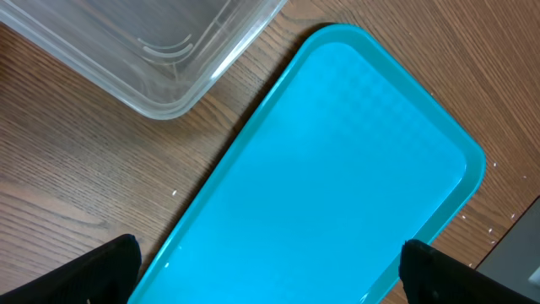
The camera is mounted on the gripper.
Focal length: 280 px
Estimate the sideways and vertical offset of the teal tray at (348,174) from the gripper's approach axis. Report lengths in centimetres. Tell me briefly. Move the gripper 8.9 cm right and 8.9 cm down.
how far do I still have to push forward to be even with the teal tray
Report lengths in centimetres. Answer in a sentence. For the fingertips to be even with the teal tray, the arm must advance 20.2 cm.
